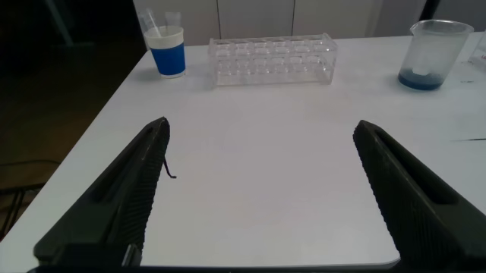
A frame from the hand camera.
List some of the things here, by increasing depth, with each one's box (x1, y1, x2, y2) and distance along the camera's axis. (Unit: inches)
- clear plastic beaker: [398, 20, 474, 90]; 15.8 in
- blue and white cup: [144, 26, 185, 78]; 19.0 in

